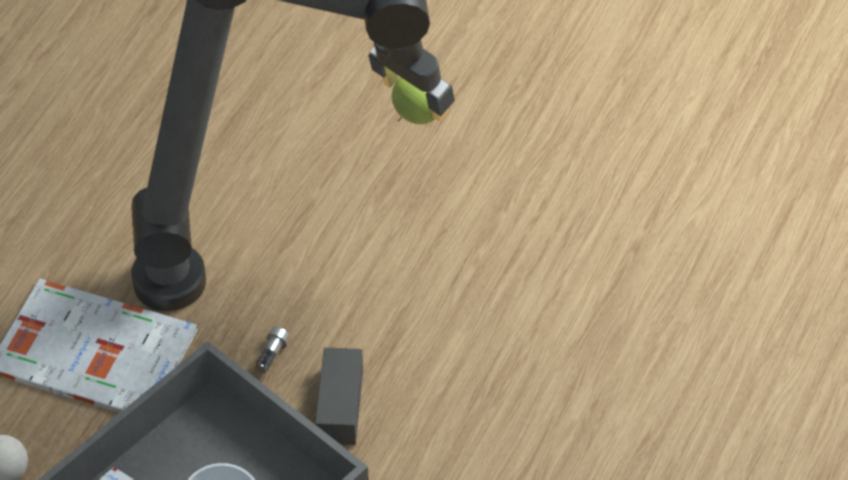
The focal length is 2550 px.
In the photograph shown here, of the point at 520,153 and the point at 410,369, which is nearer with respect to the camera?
the point at 410,369

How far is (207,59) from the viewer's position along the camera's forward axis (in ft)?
10.509

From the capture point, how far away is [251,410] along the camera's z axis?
3440 mm

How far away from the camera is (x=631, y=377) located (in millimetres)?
3473

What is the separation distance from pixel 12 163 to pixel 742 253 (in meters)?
1.068

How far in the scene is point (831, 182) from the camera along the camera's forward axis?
3.685 meters

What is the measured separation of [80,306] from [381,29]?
71.9 cm

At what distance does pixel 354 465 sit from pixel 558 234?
52.8 cm

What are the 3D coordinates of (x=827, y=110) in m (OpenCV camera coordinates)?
(0.597, -0.191, 3.773)

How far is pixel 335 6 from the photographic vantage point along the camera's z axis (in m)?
3.096

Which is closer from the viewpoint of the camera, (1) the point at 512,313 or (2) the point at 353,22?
(1) the point at 512,313

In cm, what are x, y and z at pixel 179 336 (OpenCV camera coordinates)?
(-33.7, 13.3, 351.6)

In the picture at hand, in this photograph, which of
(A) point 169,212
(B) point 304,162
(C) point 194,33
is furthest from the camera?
(B) point 304,162

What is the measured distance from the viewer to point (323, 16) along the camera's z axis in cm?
391.2

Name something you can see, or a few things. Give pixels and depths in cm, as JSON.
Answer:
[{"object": "bolt", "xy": [272, 348], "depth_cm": 348.4}]

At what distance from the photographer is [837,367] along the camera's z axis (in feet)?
11.410

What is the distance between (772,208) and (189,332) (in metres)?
0.852

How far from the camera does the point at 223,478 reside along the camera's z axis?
10.816 ft
